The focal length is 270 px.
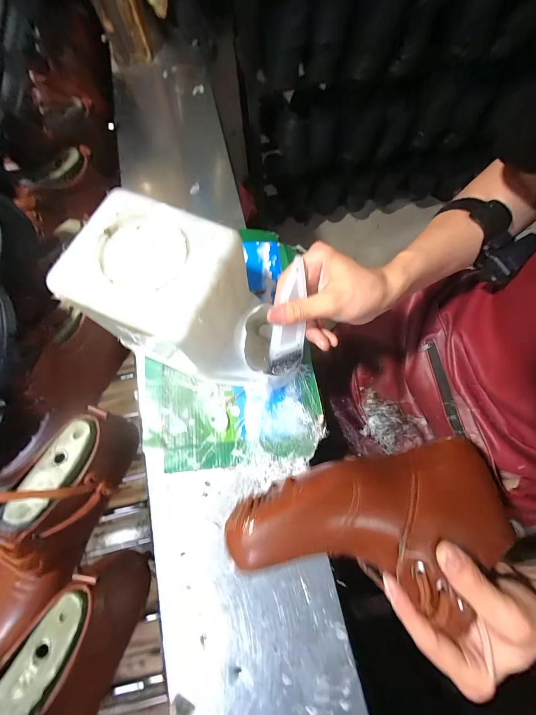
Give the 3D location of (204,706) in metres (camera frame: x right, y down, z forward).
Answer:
(-0.071, 0.391, 0.297)

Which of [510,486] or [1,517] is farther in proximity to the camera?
[510,486]

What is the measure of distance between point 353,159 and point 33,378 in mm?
1215

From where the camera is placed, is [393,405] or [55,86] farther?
[55,86]

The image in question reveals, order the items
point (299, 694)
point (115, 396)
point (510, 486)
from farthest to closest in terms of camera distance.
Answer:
point (115, 396)
point (510, 486)
point (299, 694)

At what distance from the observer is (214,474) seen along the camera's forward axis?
35.3 cm

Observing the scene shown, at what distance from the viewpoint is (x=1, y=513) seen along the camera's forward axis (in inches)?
10.56

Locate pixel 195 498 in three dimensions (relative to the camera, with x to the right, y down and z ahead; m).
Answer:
(-0.095, 0.184, 0.346)

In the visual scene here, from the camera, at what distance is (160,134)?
2.527 ft

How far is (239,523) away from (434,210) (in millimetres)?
1681

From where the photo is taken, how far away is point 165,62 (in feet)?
2.122

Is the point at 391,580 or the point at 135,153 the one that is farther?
the point at 135,153

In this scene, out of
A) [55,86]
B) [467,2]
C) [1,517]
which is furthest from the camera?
[467,2]

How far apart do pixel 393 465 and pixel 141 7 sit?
3.355 feet

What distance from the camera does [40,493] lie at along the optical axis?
0.916ft

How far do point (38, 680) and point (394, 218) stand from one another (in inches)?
68.06

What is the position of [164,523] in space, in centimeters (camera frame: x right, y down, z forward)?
(-13.2, 21.1, 33.7)

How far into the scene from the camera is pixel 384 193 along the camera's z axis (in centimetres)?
119.8

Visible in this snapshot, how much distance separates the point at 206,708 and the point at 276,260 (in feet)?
1.908

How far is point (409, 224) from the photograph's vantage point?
1369mm

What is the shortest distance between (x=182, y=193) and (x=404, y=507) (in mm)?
1116

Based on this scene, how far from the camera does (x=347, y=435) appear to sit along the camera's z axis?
0.494m

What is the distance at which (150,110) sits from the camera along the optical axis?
70.4 cm
